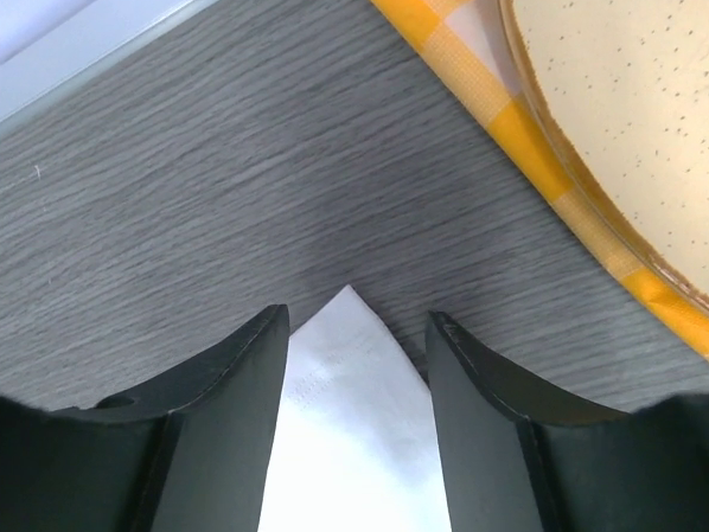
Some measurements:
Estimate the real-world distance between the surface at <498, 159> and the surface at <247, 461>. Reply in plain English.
The vector from the surface at <498, 159> to the surface at <247, 461> has a length of 0.105 metres.
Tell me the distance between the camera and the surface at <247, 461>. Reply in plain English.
The surface at <247, 461> appears at a camera distance of 0.098 metres.
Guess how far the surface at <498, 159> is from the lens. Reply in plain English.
The surface at <498, 159> has a depth from the camera of 0.136 metres.
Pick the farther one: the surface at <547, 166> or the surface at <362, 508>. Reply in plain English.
For the surface at <547, 166> versus the surface at <362, 508>, the deeper object is the surface at <362, 508>.
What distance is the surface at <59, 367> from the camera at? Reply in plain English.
The surface at <59, 367> sits 0.200 metres from the camera.
